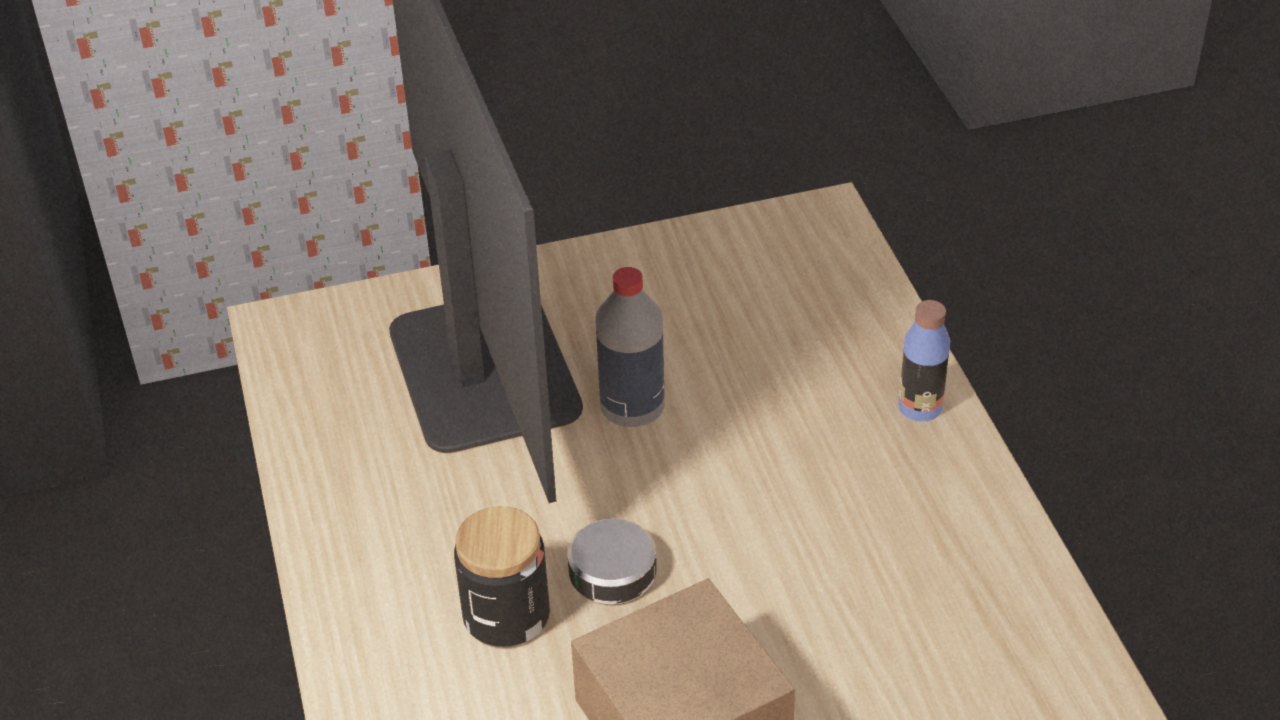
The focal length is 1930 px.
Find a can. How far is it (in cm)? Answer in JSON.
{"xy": [612, 561], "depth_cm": 183.9}
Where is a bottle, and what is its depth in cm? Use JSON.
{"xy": [630, 352], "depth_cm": 194.3}
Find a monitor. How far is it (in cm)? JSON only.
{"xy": [475, 267], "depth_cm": 193.4}
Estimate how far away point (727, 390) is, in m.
2.053
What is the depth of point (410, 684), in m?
1.783
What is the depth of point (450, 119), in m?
1.864
